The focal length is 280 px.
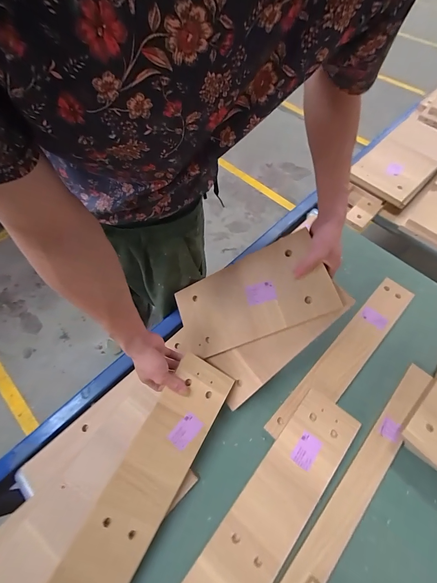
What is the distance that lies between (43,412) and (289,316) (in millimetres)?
1116

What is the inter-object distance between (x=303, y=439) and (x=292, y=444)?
2.5cm

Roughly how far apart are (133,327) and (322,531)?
497mm

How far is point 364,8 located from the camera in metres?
0.217

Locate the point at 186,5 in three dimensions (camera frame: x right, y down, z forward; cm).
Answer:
(-1.9, -16.7, 16.5)

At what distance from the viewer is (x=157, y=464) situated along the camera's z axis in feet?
1.658

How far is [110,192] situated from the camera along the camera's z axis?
0.396 meters

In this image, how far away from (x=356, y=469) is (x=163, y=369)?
42.4cm

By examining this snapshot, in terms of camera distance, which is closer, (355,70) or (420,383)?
(355,70)

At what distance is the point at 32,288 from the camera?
1.463 m

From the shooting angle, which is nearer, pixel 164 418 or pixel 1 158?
pixel 1 158

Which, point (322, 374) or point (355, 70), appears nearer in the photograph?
point (355, 70)

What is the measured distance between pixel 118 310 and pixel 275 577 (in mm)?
517

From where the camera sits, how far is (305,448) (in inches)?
21.70

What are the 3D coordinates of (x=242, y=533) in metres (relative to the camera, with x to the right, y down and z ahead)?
(0.043, 0.428, 0.500)

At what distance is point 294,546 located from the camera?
0.496 metres

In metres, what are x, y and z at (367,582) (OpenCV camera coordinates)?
(0.260, 0.507, 0.493)

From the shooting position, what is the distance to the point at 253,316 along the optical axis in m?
0.575

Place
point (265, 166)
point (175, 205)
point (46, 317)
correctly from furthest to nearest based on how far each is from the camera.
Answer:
point (265, 166), point (46, 317), point (175, 205)

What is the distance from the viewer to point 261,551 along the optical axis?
0.488 metres

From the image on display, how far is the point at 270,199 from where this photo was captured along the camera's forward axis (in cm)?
169.1

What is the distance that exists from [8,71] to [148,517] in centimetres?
61.3

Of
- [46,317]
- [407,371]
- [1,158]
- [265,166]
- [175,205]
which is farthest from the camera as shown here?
[265,166]
